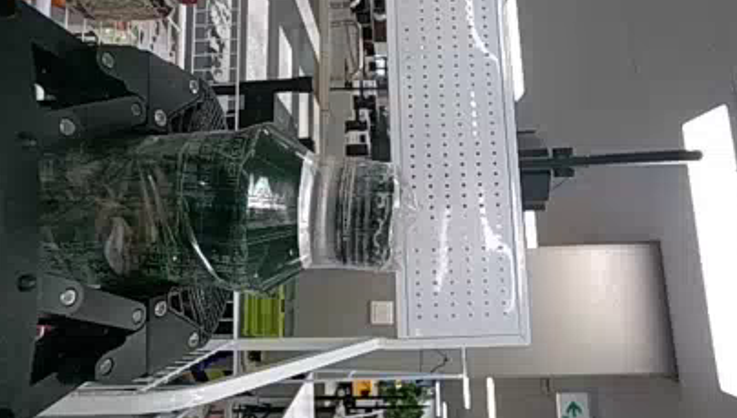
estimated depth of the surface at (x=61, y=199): 0.123 m
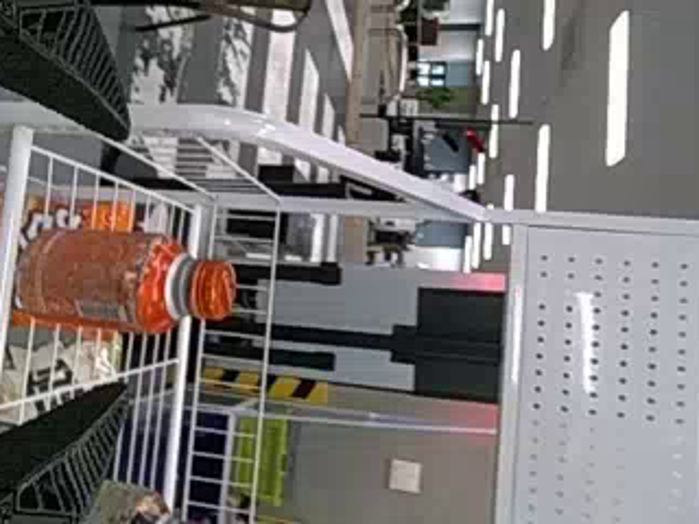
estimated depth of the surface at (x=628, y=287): 0.467 m
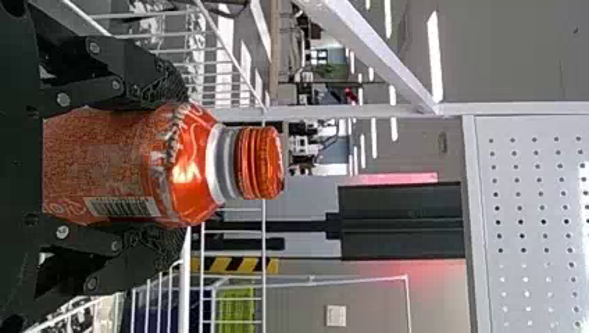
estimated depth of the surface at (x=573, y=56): 1.936 m
